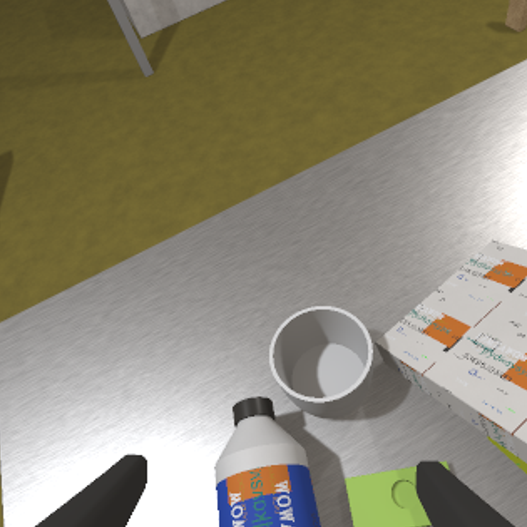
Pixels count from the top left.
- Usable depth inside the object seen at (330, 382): 51 mm
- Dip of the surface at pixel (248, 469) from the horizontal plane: 3 degrees
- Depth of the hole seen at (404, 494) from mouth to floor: 4 mm
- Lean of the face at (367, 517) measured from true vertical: 90 degrees
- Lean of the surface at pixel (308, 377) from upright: 90 degrees
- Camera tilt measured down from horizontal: 51 degrees
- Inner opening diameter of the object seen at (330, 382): 69 mm
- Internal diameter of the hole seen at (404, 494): 18 mm
